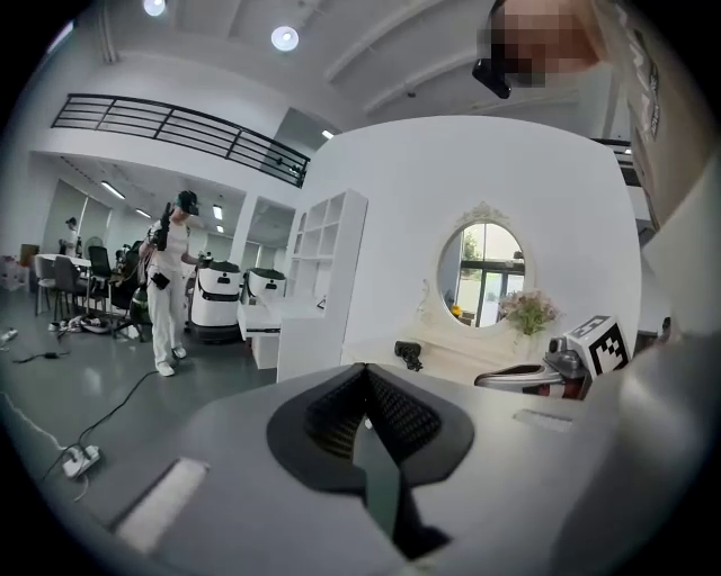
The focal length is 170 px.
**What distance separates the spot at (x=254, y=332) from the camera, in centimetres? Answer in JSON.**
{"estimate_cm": 96.3}

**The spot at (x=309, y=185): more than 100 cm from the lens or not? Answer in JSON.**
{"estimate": true}

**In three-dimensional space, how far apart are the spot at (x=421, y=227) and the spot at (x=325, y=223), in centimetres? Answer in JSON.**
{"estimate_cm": 87.2}

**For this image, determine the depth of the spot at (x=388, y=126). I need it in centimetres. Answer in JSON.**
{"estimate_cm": 145.2}

